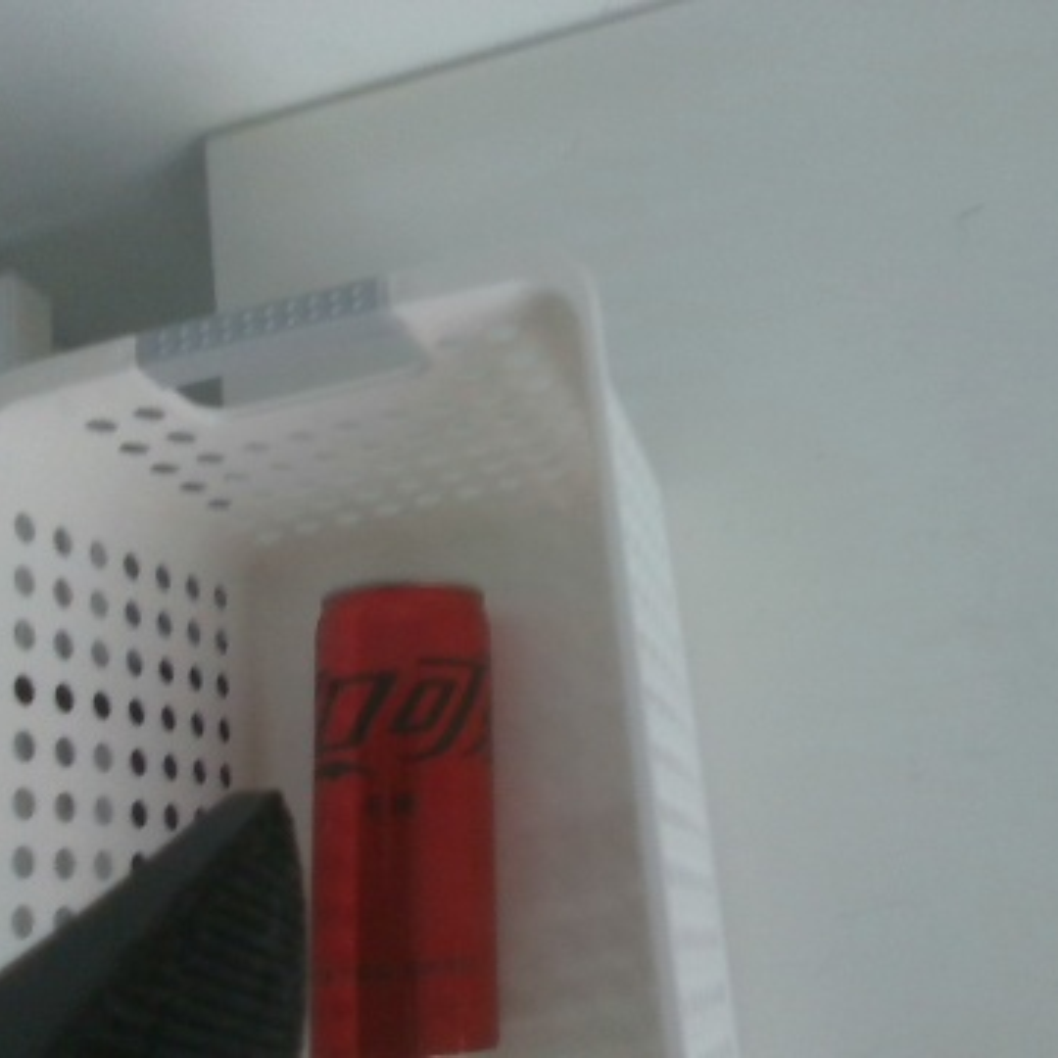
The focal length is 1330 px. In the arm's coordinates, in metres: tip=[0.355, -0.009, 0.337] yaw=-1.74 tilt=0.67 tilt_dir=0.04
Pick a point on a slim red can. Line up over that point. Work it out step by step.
Slim red can: at (401, 809)
Spot straight below the gripper: (876, 910)
Gap right in the image ≈ -0.135 m
Gap up in the image ≈ 0.032 m
Image right, in the arm's axes = (cos(yaw), sin(yaw)) = (cos(-1.74), sin(-1.74)) = (-0.168, -0.986)
Image up, in the arm's axes = (-sin(yaw), cos(yaw)) = (0.986, -0.168)
Move = gap right · image right + gap up · image up = -0.135 · (-0.168, -0.986) + 0.032 · (0.986, -0.168) = (0.054, 0.128) m
Target = tip + move = (0.355, -0.009) + (0.054, 0.128) = (0.409, 0.119) m
Length of the move = √(0.054² + 0.128²) = 0.139 m
Already lined up (within 0.02 m)? 0.139 ≥ 0.02, so no
